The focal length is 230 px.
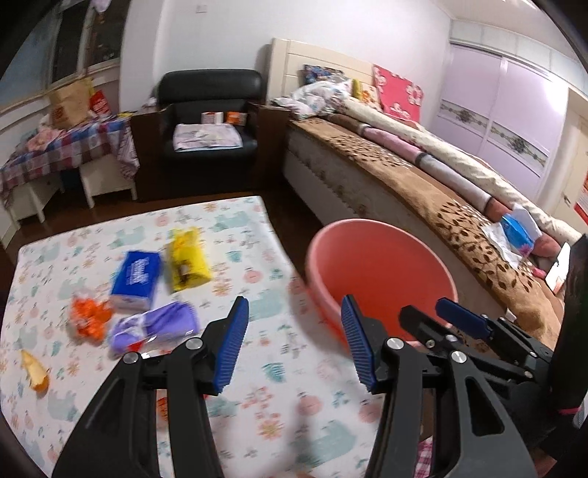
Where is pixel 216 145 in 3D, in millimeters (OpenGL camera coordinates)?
(-413, 511, -1069)

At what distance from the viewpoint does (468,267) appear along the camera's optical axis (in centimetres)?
42.6

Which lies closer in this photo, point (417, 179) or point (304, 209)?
point (417, 179)

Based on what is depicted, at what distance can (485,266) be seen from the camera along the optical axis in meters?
0.389

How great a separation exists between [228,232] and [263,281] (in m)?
0.106

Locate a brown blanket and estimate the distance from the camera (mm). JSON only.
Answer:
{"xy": [441, 206], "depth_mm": 545}

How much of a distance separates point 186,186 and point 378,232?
1.157 m

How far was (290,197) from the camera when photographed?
1.401m

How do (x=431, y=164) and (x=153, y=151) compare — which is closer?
(x=431, y=164)

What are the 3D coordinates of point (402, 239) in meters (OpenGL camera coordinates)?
(0.180, 0.005, -0.350)

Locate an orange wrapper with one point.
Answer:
(90, 316)

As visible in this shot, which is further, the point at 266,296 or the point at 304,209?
the point at 304,209

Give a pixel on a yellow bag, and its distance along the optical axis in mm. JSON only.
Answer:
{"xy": [187, 261], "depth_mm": 248}

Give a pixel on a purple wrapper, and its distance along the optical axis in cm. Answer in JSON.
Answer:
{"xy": [154, 323], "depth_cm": 18.0}

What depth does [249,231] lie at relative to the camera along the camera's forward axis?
13.41 inches

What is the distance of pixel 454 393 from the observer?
0.152 ft

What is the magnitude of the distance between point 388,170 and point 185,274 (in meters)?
0.696

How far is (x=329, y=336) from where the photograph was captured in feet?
0.737

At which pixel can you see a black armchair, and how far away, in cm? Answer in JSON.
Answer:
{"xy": [210, 87], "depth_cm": 124.6}

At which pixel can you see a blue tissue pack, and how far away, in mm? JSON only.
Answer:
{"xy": [136, 279], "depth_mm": 208}

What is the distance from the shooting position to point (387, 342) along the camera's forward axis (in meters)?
0.074

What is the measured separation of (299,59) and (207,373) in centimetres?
199.1

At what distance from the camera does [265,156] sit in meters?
1.253
